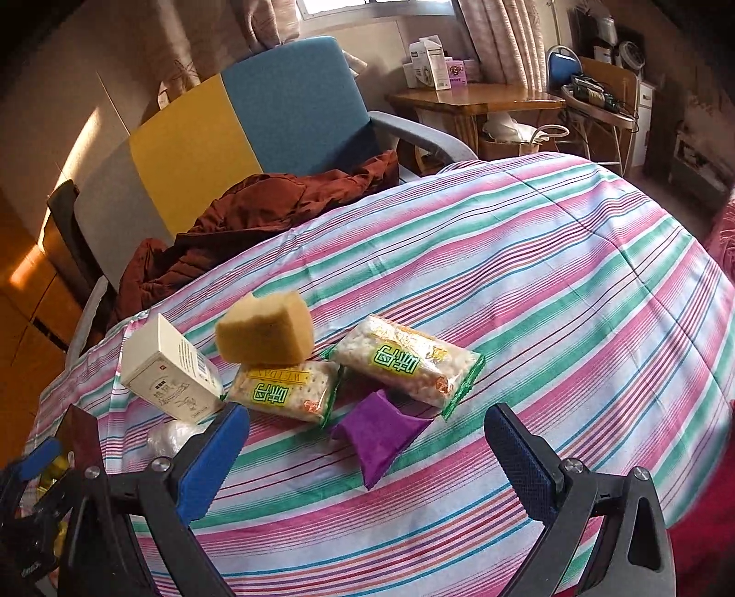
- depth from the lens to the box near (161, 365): 17.2 cm
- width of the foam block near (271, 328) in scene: 5.6 cm
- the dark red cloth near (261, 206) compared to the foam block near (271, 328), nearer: the foam block
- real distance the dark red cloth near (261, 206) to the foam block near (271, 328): 34.2 cm
